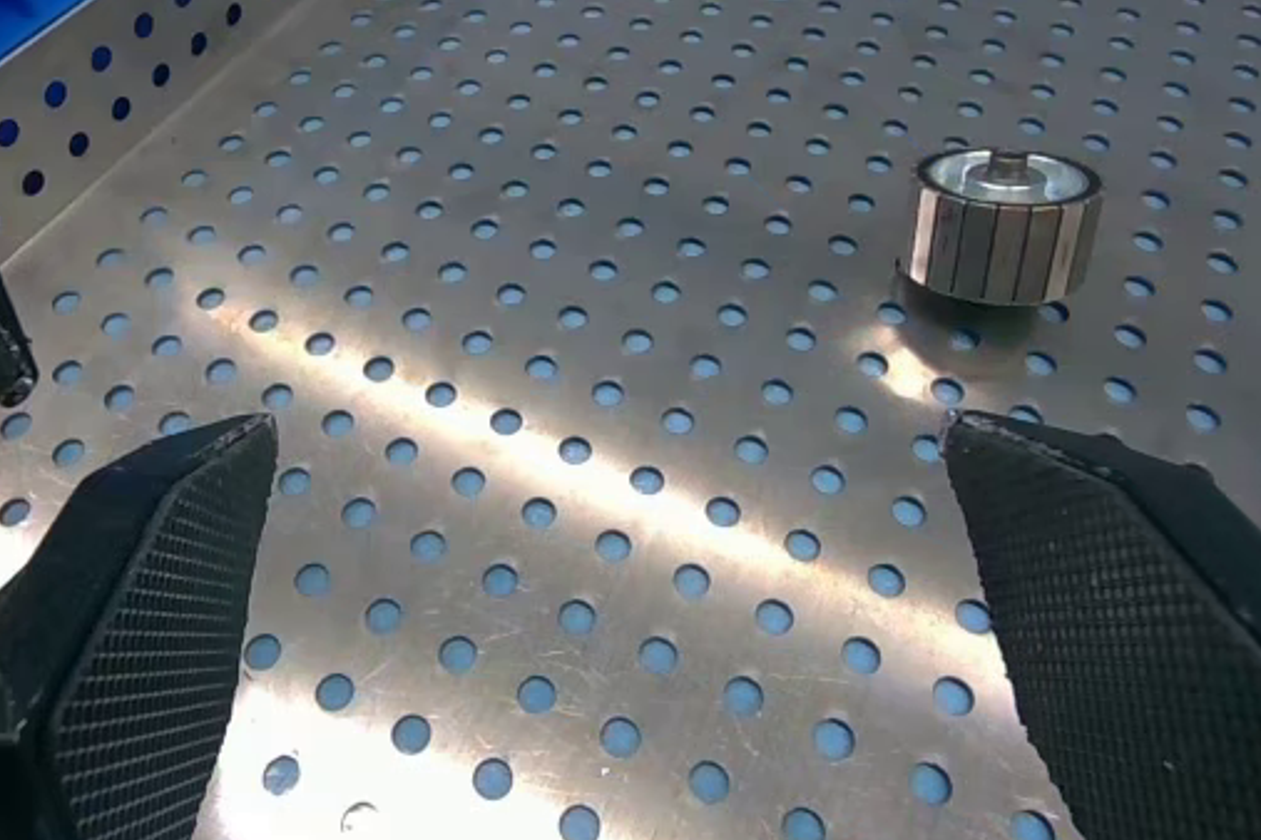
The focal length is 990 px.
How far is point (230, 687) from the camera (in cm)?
8.7
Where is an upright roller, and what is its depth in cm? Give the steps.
Location: (1006, 224)
Endpoints: (993, 307), (1014, 152)
Size in the image = sqrt((1014 - 993)**2 + (307 - 152)**2) = 156 px
True size ~ 3.6 cm
Depth = focal length * true size / size in the image = 990 * 3.6 / 156 = 22.8 cm
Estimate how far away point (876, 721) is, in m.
0.175
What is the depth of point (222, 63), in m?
0.308
